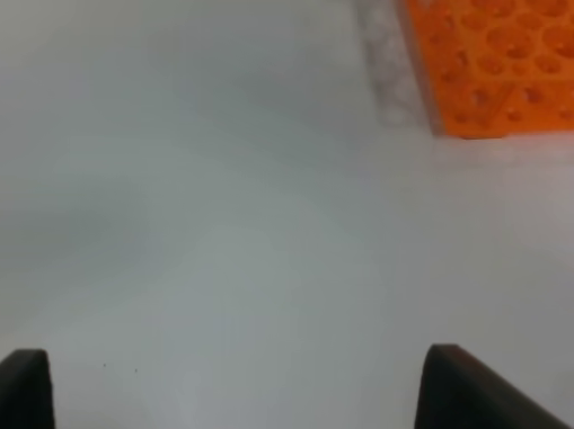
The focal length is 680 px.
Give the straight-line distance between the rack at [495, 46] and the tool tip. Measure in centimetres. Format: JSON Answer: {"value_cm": 36}
